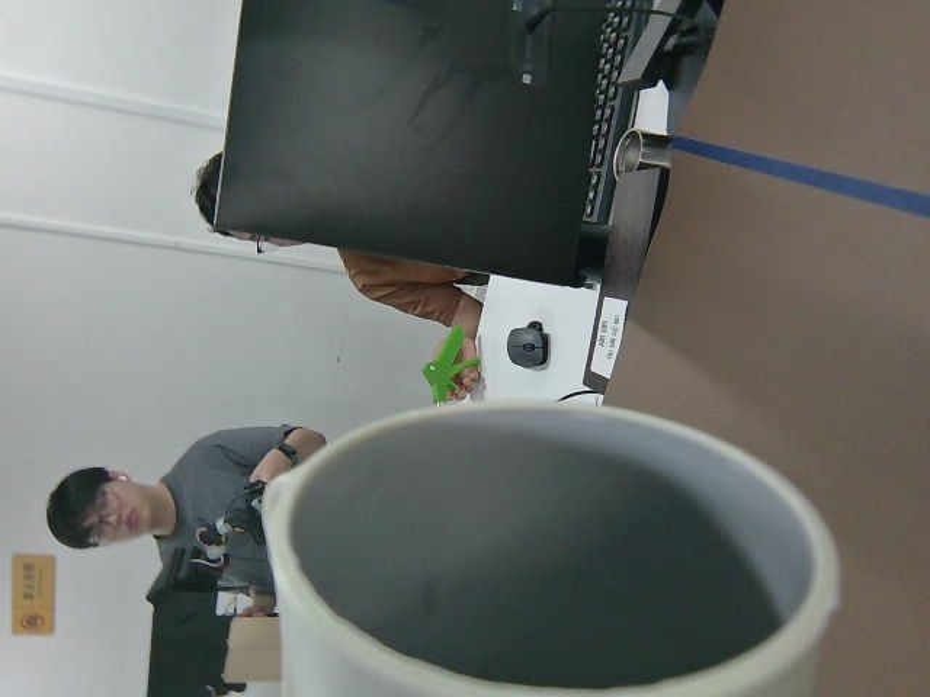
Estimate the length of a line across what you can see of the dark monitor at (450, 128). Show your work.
True size ≈ 31.5 cm
Opposite edges: (231, 102), (590, 146)
Apparent size = √((590 − 231)² + (146 − 102)²) = 362 px
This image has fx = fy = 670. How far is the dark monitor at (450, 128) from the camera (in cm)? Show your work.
Distance = focal length × true size ÷ apparent size = 670 × 31.5 ÷ 362 = 58.3 cm
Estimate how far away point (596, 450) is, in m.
0.144
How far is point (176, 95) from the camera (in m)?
2.148
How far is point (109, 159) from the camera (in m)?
2.158
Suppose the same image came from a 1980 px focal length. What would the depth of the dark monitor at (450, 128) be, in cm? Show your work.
Distance = focal length × true size ÷ apparent size = 1980 × 31.5 ÷ 362 = 172.3 cm
